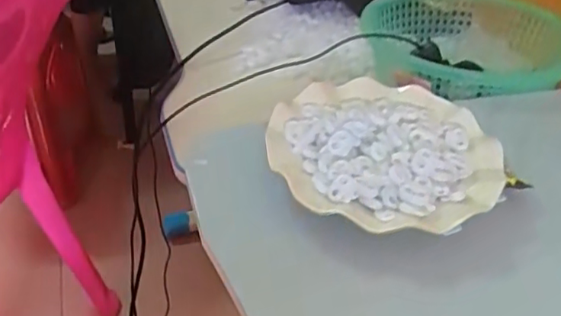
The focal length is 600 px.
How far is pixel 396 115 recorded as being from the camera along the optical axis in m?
0.485

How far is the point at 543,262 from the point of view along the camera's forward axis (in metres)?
0.412

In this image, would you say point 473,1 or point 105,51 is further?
point 105,51

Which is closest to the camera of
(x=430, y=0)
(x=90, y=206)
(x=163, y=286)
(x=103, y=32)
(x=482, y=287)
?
(x=482, y=287)

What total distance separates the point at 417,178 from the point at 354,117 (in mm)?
78

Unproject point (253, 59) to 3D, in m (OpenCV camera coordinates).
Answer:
(-0.033, -0.118, 0.723)

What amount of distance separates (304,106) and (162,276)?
27.06 inches

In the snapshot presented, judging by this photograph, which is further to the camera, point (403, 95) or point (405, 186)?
point (403, 95)

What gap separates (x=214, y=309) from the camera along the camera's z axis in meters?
1.114

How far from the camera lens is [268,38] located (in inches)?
32.18

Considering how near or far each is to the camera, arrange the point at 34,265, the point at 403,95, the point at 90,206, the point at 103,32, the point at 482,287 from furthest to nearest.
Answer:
1. the point at 103,32
2. the point at 90,206
3. the point at 34,265
4. the point at 403,95
5. the point at 482,287

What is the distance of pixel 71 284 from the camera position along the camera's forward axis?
3.960 ft

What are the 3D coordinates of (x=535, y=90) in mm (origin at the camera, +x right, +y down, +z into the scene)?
(260, -69, 613)

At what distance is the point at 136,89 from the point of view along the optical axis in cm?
176.6

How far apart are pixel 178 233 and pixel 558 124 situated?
96.0cm

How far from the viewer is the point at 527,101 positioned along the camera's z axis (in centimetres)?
59.3

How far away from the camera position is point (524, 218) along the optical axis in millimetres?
439

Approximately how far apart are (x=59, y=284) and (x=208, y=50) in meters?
0.702

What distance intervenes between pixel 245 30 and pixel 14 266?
0.789 metres

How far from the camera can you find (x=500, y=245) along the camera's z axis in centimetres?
42.1

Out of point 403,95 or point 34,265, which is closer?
point 403,95

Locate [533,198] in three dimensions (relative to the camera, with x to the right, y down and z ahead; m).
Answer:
(0.191, 0.031, 0.453)

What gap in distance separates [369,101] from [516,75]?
0.643 ft
